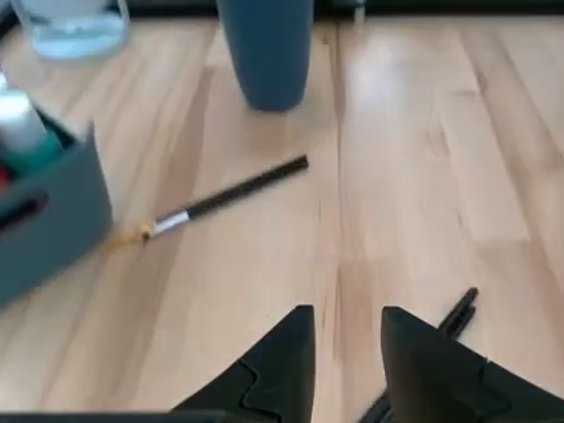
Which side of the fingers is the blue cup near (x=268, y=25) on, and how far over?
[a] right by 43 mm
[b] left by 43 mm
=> b
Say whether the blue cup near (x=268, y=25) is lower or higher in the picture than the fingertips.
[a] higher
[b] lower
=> a
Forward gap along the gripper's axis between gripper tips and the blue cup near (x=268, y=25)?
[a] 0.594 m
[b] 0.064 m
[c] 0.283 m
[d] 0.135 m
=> c
